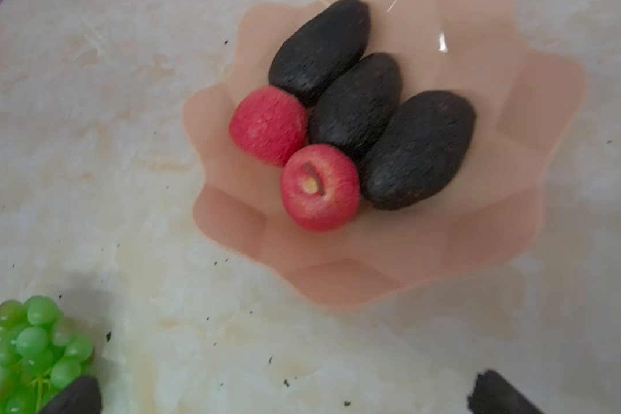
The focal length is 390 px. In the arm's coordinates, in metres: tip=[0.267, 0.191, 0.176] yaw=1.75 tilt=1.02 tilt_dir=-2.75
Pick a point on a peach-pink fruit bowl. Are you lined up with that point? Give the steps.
Peach-pink fruit bowl: at (507, 161)
Going straight down, the gripper lands at: (371, 401)
Offset right in the picture ≈ 0.102 m
Offset up in the picture ≈ 0.121 m
Picture right, in the arm's axes = (cos(yaw), sin(yaw)) = (cos(1.75), sin(1.75)) = (-0.178, 0.984)
Picture up, in the arm's axes = (-sin(yaw), cos(yaw)) = (-0.984, -0.178)
Move = offset right × picture right + offset up × picture up = 0.102 × (-0.178, 0.984) + 0.121 × (-0.984, -0.178) = (-0.137, 0.079) m
Target = tip + move = (0.267, 0.191) + (-0.137, 0.079) = (0.130, 0.270) m
Distance to move = √((-0.137)² + 0.079²) = 0.158 m
Lined up (within 0.02 m)? 0.158 ≥ 0.02, so no
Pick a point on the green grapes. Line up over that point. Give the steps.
Green grapes: at (27, 361)
Going straight down, the gripper lands at: (371, 401)
Offset right in the picture ≈ -0.218 m
Offset up in the picture ≈ 0.024 m
Picture right, in the arm's axes = (cos(yaw), sin(yaw)) = (cos(1.75), sin(1.75)) = (-0.178, 0.984)
Picture up, in the arm's axes = (-sin(yaw), cos(yaw)) = (-0.984, -0.178)
Move = offset right × picture right + offset up × picture up = -0.218 × (-0.178, 0.984) + 0.024 × (-0.984, -0.178) = (0.015, -0.219) m
Target = tip + move = (0.267, 0.191) + (0.015, -0.219) = (0.282, -0.028) m
Distance to move = √(0.015² + (-0.219)²) = 0.220 m
Lined up already (within 0.02 m)? 0.220 ≥ 0.02, so no
